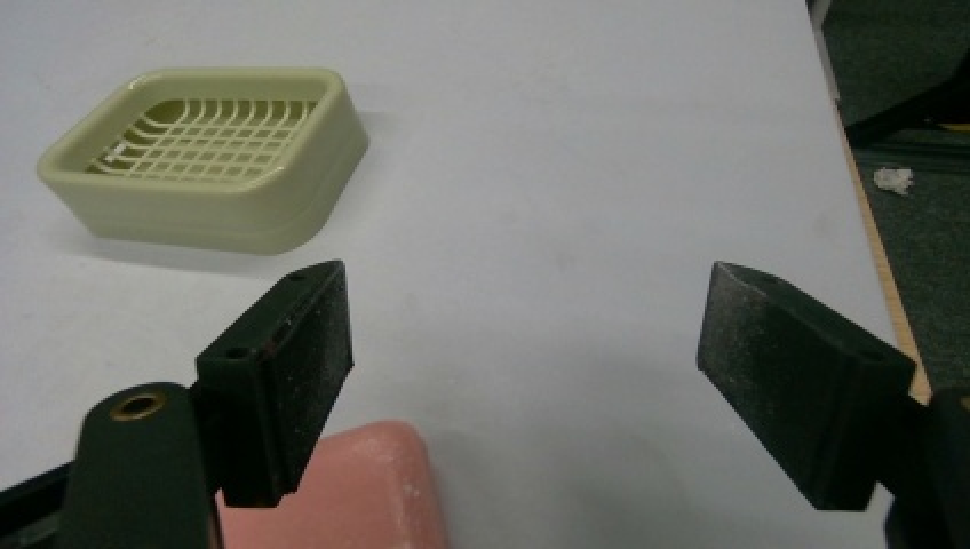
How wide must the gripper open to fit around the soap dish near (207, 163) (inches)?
around 5.2 in

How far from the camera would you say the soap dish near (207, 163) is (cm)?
around 21.9 cm

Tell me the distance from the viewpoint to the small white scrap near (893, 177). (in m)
around 0.972 m

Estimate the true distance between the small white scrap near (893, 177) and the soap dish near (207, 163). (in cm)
around 120.4 cm

